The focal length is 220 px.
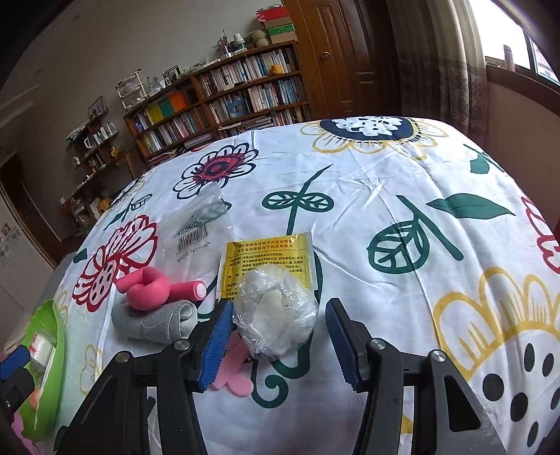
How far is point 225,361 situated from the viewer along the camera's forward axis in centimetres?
11.5

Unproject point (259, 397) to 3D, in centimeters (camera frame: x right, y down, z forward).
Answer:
(-1.2, 8.3, 9.8)

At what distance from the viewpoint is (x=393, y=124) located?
274mm

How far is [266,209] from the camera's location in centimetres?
20.2

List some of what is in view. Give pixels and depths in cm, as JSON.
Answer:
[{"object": "rolled grey cloth", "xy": [158, 320], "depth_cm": 12.1}, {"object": "bent pink foam roller", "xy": [158, 289], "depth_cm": 12.7}, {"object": "yellow packet", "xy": [270, 254], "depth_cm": 15.8}]

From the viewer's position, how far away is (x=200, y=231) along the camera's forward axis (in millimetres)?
201

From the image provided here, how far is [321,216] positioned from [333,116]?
1.774m

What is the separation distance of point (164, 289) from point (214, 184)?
0.581 feet

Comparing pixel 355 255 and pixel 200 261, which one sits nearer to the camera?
pixel 355 255

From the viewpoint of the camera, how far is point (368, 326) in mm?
111

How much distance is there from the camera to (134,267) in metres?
0.203

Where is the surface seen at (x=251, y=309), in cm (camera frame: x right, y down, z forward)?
(-1.5, 3.2, 10.6)

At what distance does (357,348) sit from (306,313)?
0.037m

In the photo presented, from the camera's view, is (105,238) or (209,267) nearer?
(209,267)

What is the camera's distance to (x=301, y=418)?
0.086 m

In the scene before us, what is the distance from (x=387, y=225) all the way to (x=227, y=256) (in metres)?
0.129

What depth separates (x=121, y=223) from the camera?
0.298 meters

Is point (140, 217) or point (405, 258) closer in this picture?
point (405, 258)
